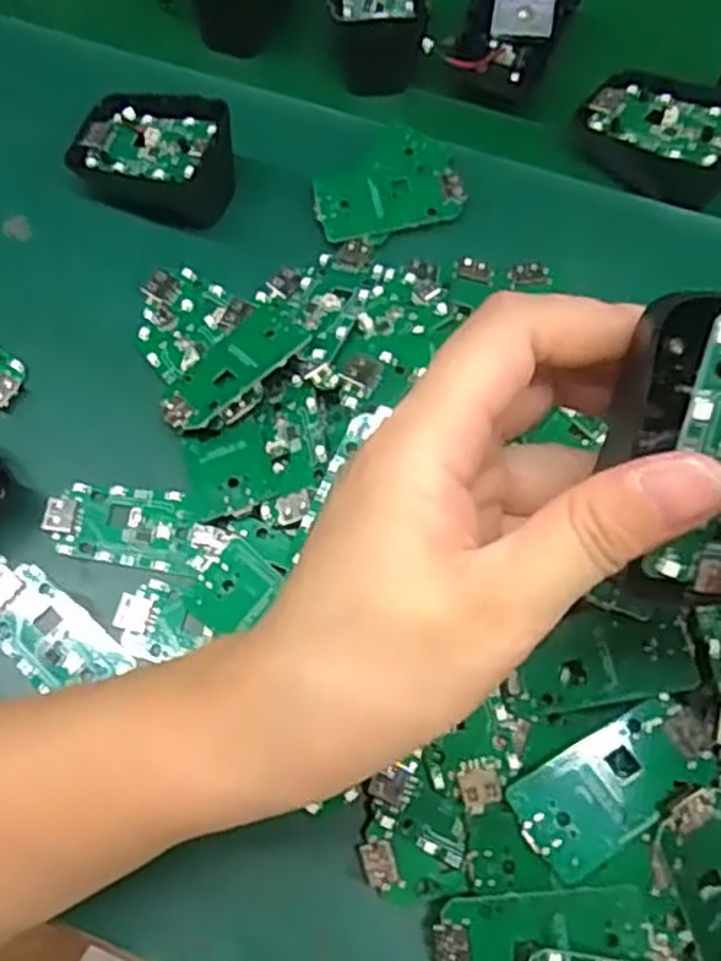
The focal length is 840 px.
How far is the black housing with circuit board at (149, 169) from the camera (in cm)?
36.1
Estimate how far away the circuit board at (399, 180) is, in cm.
36.5
